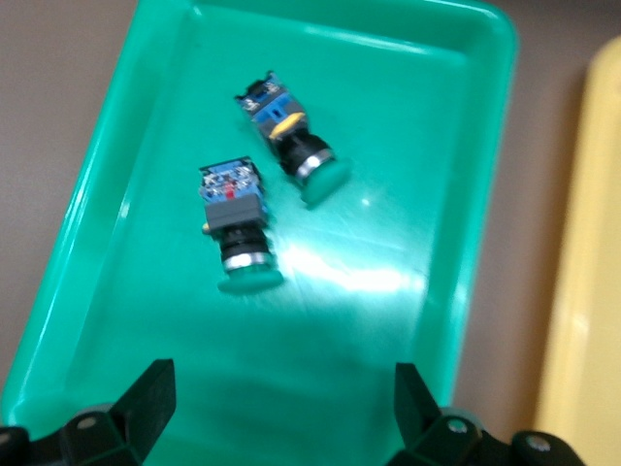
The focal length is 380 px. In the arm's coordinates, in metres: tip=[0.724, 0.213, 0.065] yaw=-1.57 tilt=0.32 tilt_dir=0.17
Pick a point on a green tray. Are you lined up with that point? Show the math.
Green tray: pixel (285, 368)
Going straight down, the gripper lands at: (302, 353)
Gap right in the image ~ -0.011 m
Gap up in the image ~ -0.009 m
Image right, in the arm's axes = (cos(yaw), sin(yaw)) = (cos(-1.57), sin(-1.57)) = (0.001, -1.000)
Image up, in the arm's axes = (-sin(yaw), cos(yaw)) = (1.000, 0.001)
Move = gap right * image right + gap up * image up = -0.011 * (0.001, -1.000) + (-0.009) * (1.000, 0.001) = (-0.009, 0.011) m
Target = tip + move = (0.724, 0.213) + (-0.009, 0.011) = (0.715, 0.224) m
Length of the move = sqrt((-0.009)**2 + 0.011**2) = 0.014 m
Lined up (within 0.02 m)? 0.014 < 0.02, so yes
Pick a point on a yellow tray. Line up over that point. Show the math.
Yellow tray: pixel (580, 387)
Going straight down, the gripper lands at: (302, 353)
Gap right in the image ~ 0.166 m
Gap up in the image ~ -0.022 m
Image right, in the arm's axes = (cos(yaw), sin(yaw)) = (cos(-1.57), sin(-1.57)) = (0.001, -1.000)
Image up, in the arm's axes = (-sin(yaw), cos(yaw)) = (1.000, 0.001)
Move = gap right * image right + gap up * image up = 0.166 * (0.001, -1.000) + (-0.022) * (1.000, 0.001) = (-0.022, -0.166) m
Target = tip + move = (0.724, 0.213) + (-0.022, -0.166) = (0.702, 0.047) m
Length of the move = sqrt((-0.022)**2 + (-0.166)**2) = 0.167 m
Lined up to begin with (within 0.02 m)? 0.167 >= 0.02, so no
